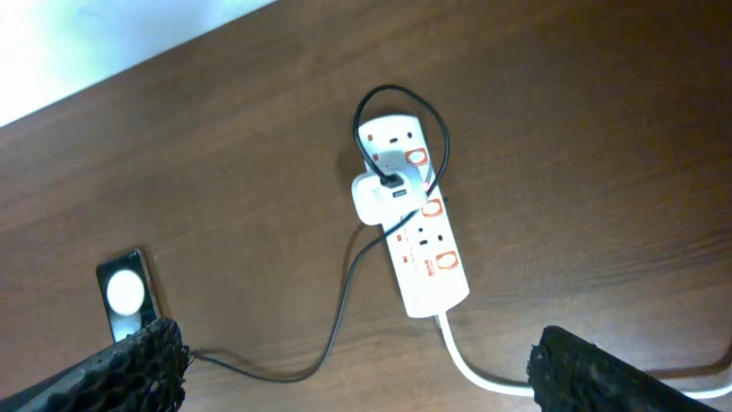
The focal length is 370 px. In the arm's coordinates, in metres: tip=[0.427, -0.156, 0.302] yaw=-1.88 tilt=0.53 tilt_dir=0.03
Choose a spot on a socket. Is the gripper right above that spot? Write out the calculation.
Socket: pixel (423, 246)
Going straight down, the gripper lands at: (418, 260)
Gap right in the picture ≈ 0.004 m
Gap up in the picture ≈ 0.014 m
Picture right, in the arm's axes = (cos(yaw), sin(yaw)) = (cos(-1.88), sin(-1.88)) = (-0.304, -0.953)
Picture up, in the arm's axes = (-sin(yaw), cos(yaw)) = (0.953, -0.304)
Move = gap right × picture right + gap up × picture up = 0.004 × (-0.304, -0.953) + 0.014 × (0.953, -0.304) = (0.012, -0.008) m
New position = tip + move = (0.427, -0.156) + (0.012, -0.008) = (0.439, -0.164) m
Distance to move = √(0.012² + (-0.008)²) = 0.014 m
Lined up (within 0.02 m)? 0.014 < 0.02, so yes
